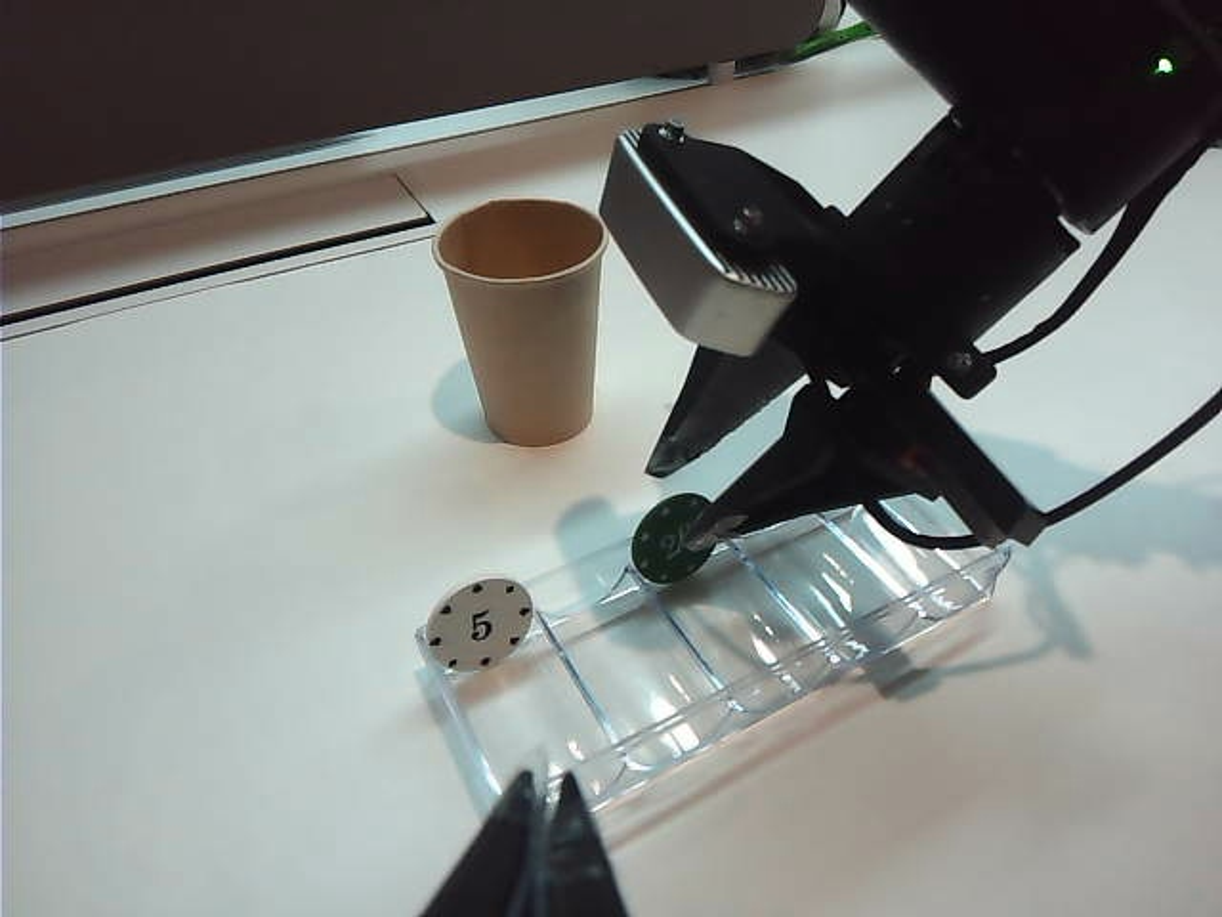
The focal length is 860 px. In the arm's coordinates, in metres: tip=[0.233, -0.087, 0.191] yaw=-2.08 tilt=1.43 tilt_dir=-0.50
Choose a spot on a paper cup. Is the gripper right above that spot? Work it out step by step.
Paper cup: at (522, 316)
Going straight down, the gripper lands: below the image
Error right in the image ≈ -0.042 m
Error up in the image ≈ 0.260 m
Image right, in the arm's axes = (cos(yaw), sin(yaw)) = (cos(-2.08), sin(-2.08)) = (-0.487, -0.873)
Image up, in the arm's axes = (-sin(yaw), cos(yaw)) = (0.873, -0.487)
Move = error right × image right + error up × image up = -0.042 × (-0.487, -0.873) + 0.260 × (0.873, -0.487) = (0.247, -0.090) m
New position = tip + move = (0.233, -0.087) + (0.247, -0.090) = (0.480, -0.177) m
Distance to move = √(0.247² + (-0.090)²) = 0.263 m
Lined up (within 0.02 m)? 0.263 ≥ 0.02, so no
